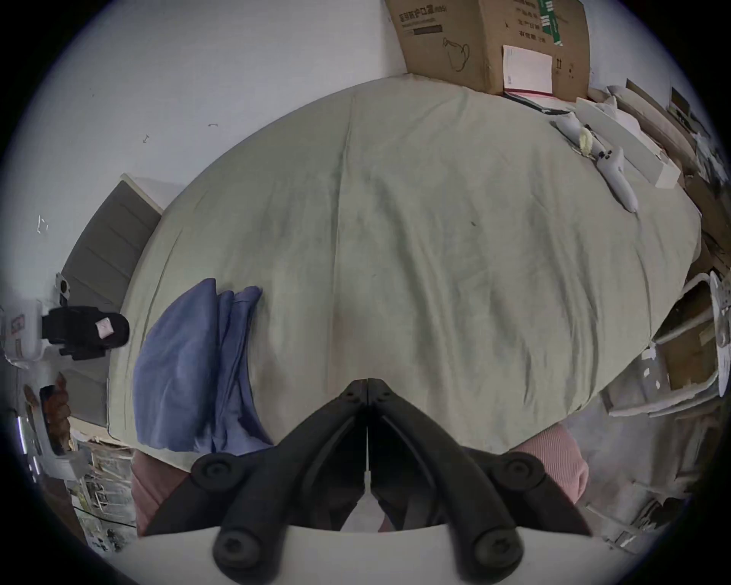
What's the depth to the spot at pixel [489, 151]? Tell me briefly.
Estimated at 22.0 centimeters.

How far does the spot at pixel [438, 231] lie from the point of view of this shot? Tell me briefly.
The camera is 18.4 centimeters from the spot at pixel [438, 231].

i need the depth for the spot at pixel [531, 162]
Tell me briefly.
Depth: 19.4 centimeters.

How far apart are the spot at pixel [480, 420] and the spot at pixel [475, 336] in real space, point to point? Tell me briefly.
Looks like 5.8 centimeters.

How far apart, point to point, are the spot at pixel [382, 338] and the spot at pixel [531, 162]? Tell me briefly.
29.3 centimeters

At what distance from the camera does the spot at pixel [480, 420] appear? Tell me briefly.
The depth is 11.2 centimeters.

